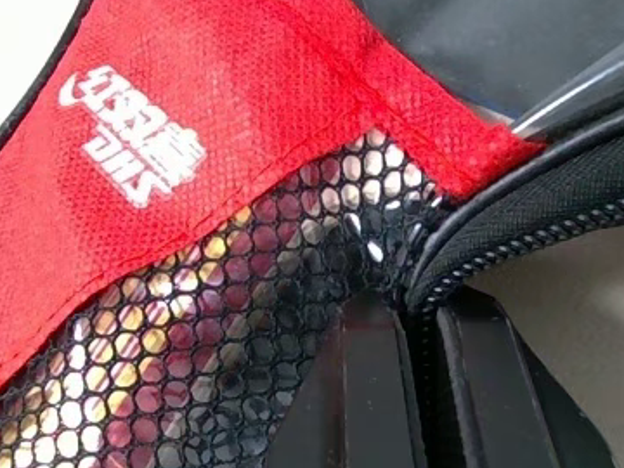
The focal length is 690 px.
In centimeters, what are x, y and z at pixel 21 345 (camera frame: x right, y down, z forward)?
(-4.8, 1.8, 11.4)

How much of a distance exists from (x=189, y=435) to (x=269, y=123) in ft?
0.15

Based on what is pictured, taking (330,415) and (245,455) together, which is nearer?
(330,415)

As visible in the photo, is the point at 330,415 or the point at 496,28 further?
the point at 496,28

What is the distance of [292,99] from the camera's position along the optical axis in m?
0.10

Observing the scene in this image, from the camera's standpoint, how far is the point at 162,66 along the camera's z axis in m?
0.11

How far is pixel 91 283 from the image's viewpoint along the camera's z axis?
11.0cm

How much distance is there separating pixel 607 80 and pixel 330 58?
38mm

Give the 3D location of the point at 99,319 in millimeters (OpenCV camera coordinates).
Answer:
(-34, 14, 110)

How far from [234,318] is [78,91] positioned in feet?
0.17

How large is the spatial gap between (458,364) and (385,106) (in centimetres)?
3.8

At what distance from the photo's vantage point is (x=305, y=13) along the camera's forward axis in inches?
3.97

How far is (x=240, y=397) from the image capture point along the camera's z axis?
10.0 cm

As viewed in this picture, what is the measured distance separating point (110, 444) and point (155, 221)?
0.04m

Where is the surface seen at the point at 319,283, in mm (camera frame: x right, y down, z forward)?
(1, 7, 96)

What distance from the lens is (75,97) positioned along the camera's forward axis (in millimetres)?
122

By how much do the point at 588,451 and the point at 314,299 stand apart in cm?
4.4

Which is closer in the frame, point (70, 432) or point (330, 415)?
point (330, 415)

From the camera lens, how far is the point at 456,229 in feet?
0.26

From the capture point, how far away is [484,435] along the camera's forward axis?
65mm

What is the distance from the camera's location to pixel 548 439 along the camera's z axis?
0.06 meters
